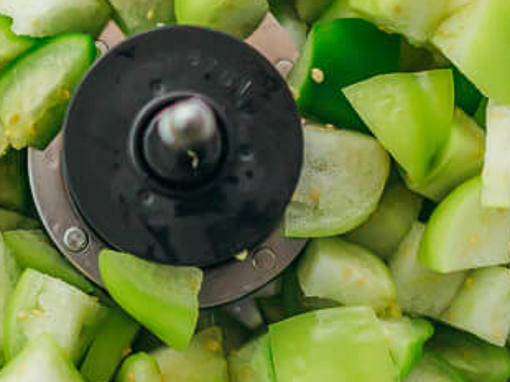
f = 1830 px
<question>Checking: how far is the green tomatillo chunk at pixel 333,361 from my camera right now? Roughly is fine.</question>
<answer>~39 cm</answer>
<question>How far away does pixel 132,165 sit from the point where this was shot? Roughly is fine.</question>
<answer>~39 cm</answer>
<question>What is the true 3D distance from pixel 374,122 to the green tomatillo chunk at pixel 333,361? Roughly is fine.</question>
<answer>~5 cm</answer>
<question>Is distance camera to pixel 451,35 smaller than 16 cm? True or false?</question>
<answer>false</answer>
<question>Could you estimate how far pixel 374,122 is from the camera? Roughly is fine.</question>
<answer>~39 cm</answer>
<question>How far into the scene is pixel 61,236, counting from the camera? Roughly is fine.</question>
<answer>~41 cm</answer>
